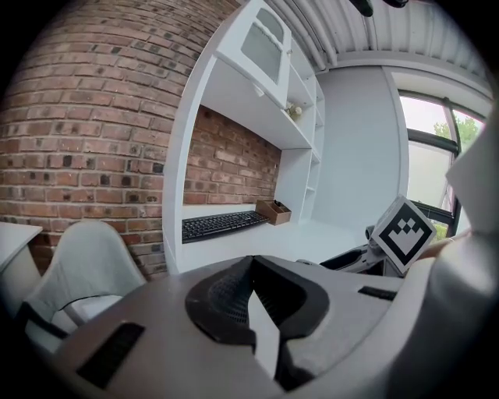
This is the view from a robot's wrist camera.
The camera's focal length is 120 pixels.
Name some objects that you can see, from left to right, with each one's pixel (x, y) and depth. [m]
black keyboard: [196, 229]; 0.385 m
brown wooden box: [277, 215]; 0.638 m

